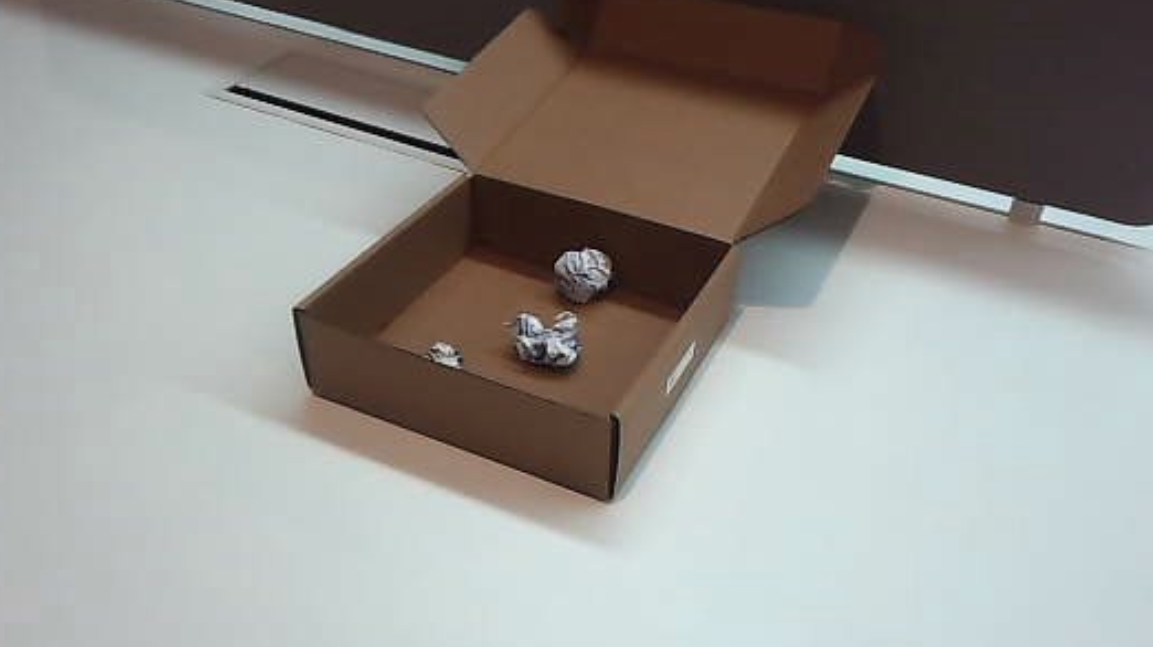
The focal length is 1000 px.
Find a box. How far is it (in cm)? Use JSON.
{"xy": [652, 131], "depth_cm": 73.4}
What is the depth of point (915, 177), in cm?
84.3
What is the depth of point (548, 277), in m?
0.708
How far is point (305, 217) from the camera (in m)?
0.761
